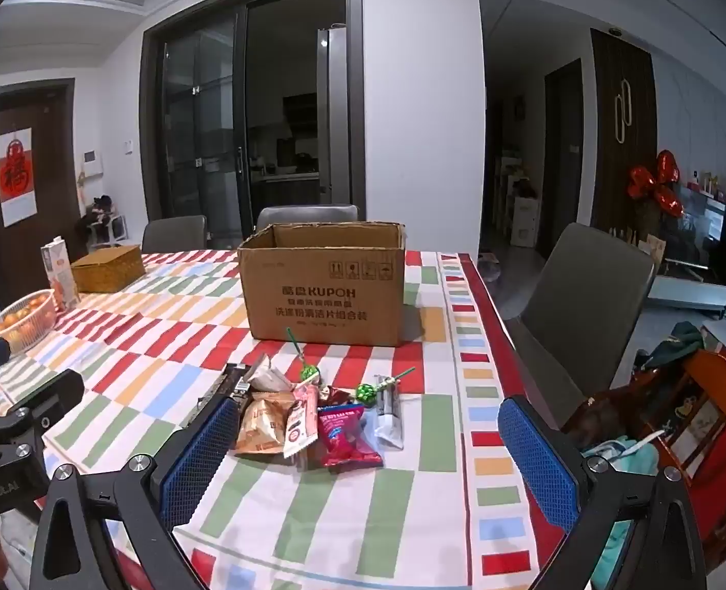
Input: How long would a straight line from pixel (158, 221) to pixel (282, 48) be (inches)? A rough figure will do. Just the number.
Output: 129
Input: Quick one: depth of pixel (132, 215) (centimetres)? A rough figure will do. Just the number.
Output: 182
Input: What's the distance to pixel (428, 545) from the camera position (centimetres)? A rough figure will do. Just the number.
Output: 19
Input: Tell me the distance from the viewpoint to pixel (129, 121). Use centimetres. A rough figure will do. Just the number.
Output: 151
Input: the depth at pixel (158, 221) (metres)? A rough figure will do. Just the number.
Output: 1.05
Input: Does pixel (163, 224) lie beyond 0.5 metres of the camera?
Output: yep
